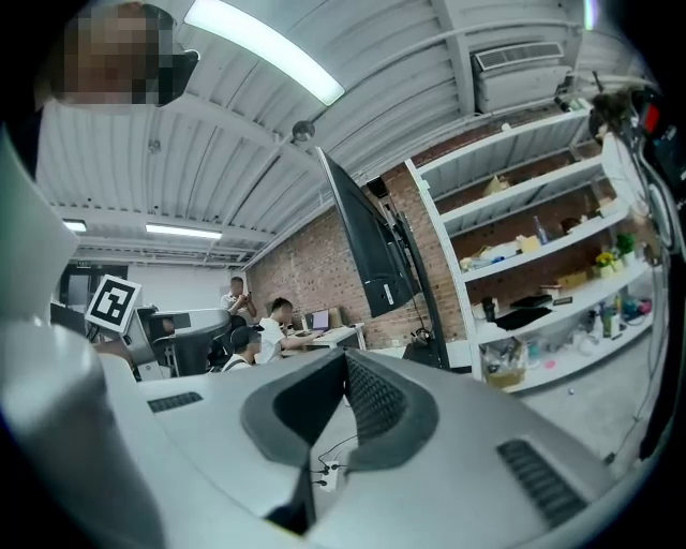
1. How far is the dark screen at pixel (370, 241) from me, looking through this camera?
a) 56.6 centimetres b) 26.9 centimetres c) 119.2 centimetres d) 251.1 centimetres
a
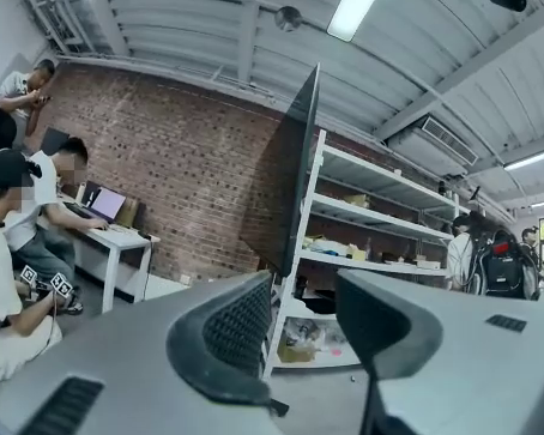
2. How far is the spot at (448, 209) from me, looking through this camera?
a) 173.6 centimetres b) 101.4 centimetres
a
